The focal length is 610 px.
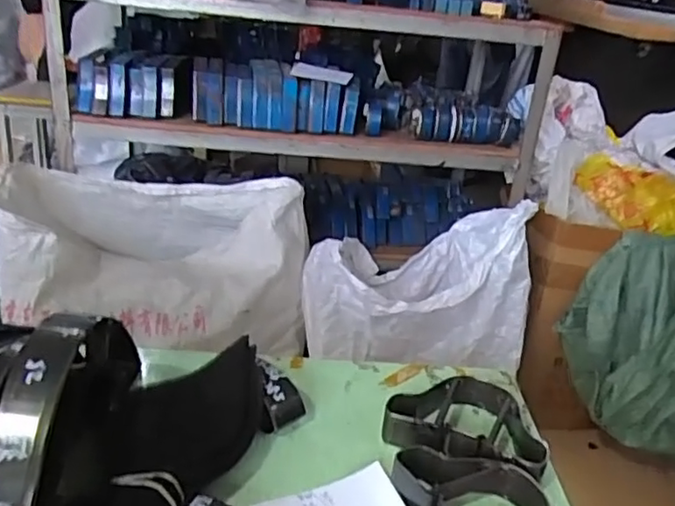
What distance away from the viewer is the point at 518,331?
4.379ft

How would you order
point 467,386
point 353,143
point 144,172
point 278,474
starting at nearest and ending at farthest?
point 278,474
point 467,386
point 353,143
point 144,172

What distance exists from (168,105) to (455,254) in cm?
70.6

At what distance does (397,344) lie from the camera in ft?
4.266

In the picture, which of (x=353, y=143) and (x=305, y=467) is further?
(x=353, y=143)

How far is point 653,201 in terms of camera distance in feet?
4.765

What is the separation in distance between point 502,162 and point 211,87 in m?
0.678

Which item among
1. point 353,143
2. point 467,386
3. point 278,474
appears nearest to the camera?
point 278,474

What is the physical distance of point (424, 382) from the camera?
0.585 m

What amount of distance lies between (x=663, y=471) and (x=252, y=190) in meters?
1.236

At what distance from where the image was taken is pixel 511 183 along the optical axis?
62.03 inches

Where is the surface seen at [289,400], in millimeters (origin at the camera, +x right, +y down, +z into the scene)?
(-39, 119, 499)

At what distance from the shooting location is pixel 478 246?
1360mm

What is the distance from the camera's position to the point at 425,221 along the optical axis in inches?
60.17

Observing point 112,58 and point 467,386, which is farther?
point 112,58

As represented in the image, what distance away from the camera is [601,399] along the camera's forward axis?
52.53 inches

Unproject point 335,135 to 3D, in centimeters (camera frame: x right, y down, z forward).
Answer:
(-0.4, -26.0, 135.6)

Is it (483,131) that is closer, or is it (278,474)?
(278,474)

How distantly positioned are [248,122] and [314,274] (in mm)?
352

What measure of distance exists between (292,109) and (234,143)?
5.75 inches

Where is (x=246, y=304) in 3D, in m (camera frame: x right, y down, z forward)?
(-0.175, 0.099, 1.191)

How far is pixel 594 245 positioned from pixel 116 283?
1.032m

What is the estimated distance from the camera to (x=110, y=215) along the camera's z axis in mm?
1341
